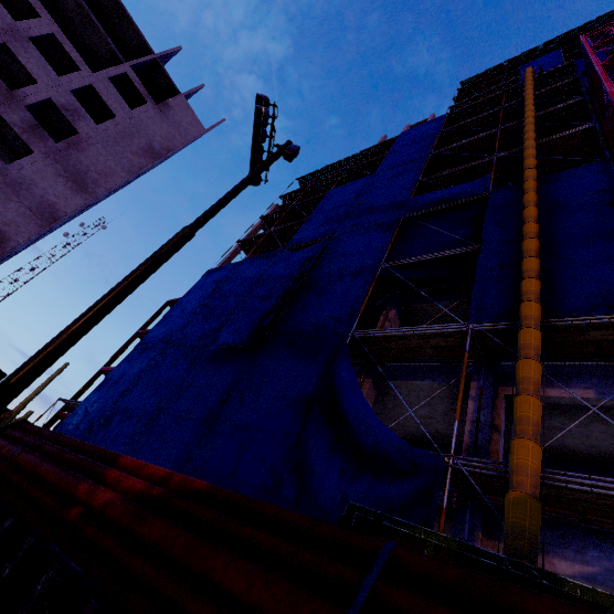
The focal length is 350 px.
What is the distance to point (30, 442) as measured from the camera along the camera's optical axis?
4.06 metres

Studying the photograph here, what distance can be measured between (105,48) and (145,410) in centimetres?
3421

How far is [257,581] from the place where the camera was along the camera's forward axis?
5.17 ft

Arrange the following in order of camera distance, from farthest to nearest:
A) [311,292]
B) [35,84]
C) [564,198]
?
1. [35,84]
2. [311,292]
3. [564,198]

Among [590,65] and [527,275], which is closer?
[527,275]

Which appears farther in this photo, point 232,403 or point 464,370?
point 232,403

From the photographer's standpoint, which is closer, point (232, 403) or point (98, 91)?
point (232, 403)

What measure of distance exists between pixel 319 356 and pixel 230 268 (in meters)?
14.4

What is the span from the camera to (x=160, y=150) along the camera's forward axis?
33.7 m

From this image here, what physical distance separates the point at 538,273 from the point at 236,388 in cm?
1055

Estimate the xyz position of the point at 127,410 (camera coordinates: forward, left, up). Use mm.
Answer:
(16580, 8246, -4707)

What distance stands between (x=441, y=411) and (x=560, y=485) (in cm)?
642

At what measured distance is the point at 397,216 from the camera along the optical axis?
17614 millimetres

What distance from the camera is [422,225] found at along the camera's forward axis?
16.6m

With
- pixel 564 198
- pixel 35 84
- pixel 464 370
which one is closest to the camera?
pixel 464 370

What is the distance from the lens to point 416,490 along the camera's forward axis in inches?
292

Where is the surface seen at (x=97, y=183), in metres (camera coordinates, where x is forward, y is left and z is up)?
(29.00, 17.34, 10.26)

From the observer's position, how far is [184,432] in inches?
514

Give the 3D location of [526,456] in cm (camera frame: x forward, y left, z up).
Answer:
(580, -354, -240)

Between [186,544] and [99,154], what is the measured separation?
1384 inches

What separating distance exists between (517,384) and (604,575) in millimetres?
3572

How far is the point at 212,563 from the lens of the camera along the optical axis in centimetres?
175

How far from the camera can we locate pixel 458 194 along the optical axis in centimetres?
1626
